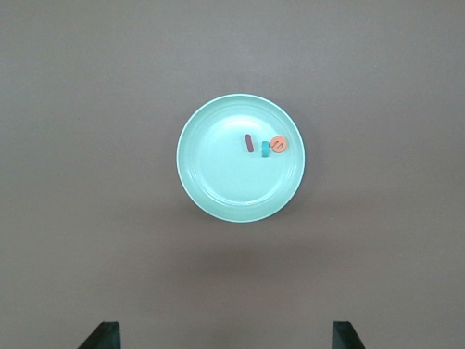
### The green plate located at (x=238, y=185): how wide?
About 0.196 metres across.

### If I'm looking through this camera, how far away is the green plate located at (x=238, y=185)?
I'd say 0.577 metres.

